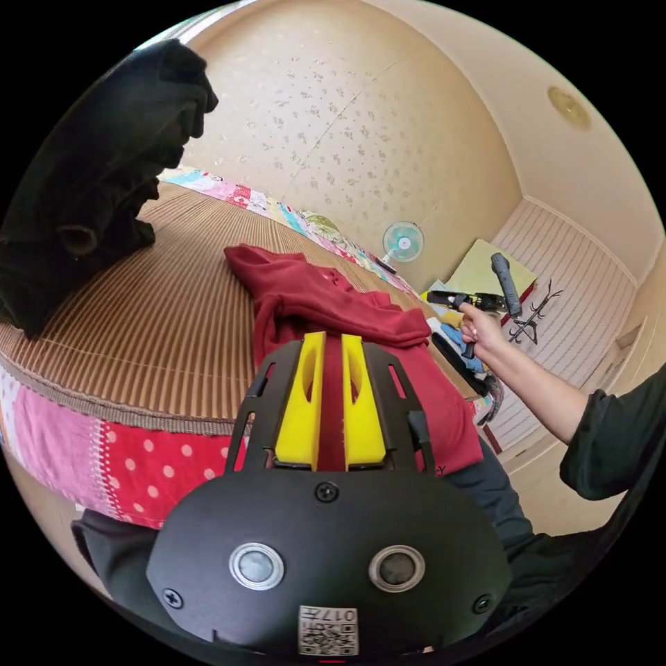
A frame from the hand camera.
> How far does the camera sit from the spot at (454,381)? (Unit: millimeters) Write numbers in words.
seven hundred twenty-two millimetres
> distance camera the spot at (442,219)
(Unit: millimeters) Write numbers in words.
two thousand two hundred forty-three millimetres
> When you look at this picture and think about how far things are from the camera, which would you say is nearer, the spot at (222,227) or the spot at (243,358)?
the spot at (243,358)
> I want to know how far the spot at (391,272) is from the camera. (Unit: millimeters) Write numbers in words.
two thousand one hundred nineteen millimetres
> What is the true 3D distance from the spot at (454,381) to the spot at (243,358)? (Unit: millimeters) Write numbers in words.
eight hundred two millimetres
